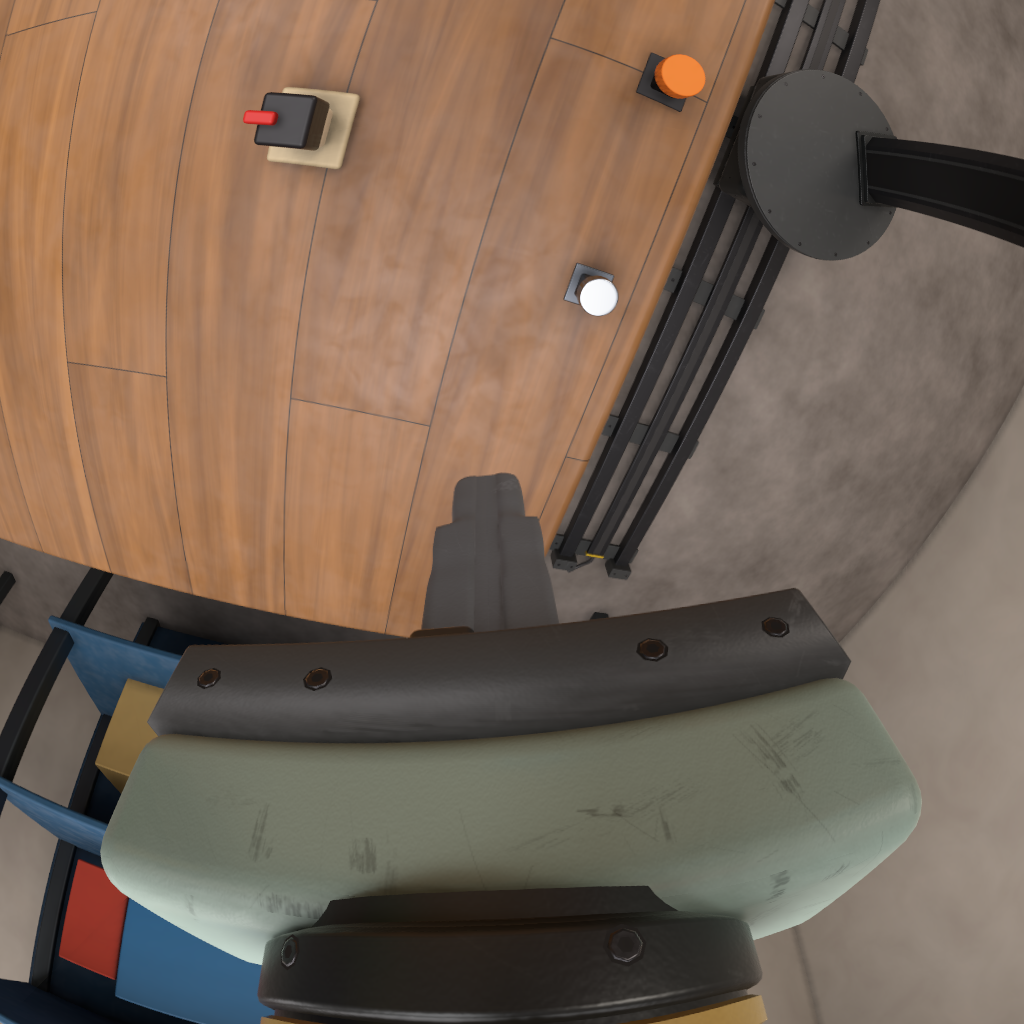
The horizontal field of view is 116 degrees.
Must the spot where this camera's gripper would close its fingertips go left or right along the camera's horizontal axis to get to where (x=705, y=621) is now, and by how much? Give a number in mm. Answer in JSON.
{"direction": "right", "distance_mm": 38}

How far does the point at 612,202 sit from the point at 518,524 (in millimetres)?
356

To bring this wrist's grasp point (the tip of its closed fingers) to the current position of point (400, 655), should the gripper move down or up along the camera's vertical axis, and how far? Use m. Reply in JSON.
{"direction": "down", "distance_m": 0.025}

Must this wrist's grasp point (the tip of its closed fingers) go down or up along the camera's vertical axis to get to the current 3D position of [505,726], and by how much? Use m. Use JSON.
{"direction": "down", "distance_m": 0.031}

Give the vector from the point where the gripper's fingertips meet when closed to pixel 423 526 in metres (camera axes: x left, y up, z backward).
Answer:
(0.090, -0.019, -0.387)

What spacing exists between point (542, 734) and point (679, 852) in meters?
0.02

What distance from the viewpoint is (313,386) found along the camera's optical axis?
0.44m

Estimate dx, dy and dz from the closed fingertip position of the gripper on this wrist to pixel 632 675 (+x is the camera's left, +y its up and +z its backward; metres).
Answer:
(-0.024, -0.026, 0.097)

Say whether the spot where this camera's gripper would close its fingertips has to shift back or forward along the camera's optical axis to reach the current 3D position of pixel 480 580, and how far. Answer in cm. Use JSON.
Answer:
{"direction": "back", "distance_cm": 5.3}

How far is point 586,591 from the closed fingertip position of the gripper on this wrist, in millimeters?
1575

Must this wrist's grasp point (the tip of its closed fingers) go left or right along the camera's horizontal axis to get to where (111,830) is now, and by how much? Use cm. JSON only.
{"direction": "left", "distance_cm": 4.7}

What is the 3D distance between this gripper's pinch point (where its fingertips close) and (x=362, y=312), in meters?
0.32

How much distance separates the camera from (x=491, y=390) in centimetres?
45.9

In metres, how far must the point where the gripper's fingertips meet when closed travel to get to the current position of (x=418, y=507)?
0.38

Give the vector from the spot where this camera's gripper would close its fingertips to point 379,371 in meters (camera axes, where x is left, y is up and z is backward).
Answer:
(0.114, 0.125, -0.273)

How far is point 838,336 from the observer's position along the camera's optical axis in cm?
116.6

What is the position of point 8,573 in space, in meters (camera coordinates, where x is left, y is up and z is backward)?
(2.246, -0.274, -1.432)

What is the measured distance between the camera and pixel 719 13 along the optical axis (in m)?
0.24

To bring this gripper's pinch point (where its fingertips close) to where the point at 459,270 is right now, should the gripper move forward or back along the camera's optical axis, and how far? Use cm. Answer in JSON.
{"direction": "forward", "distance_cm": 22.4}

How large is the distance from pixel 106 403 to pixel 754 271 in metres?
1.32
